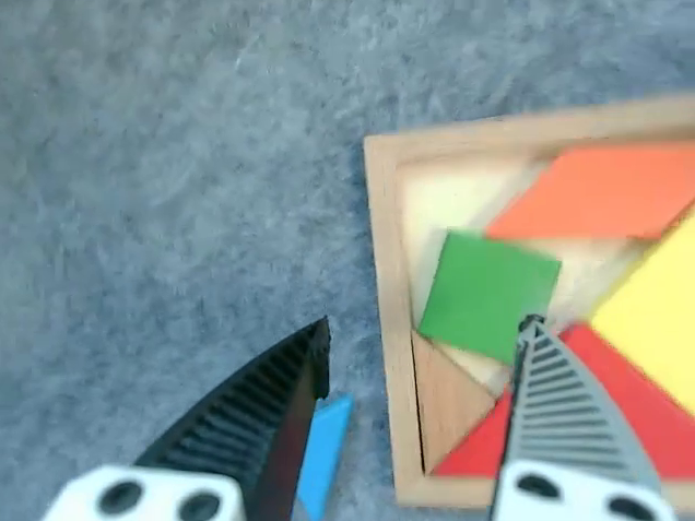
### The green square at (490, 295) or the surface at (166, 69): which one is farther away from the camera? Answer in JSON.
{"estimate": "surface at (166, 69)"}

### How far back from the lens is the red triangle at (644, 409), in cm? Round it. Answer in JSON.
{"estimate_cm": 15}

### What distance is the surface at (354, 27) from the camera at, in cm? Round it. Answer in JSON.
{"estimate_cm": 17}

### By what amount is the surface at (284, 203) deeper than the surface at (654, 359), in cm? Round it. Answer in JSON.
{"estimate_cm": 3}

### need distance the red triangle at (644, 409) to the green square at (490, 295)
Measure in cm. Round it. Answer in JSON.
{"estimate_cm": 6}

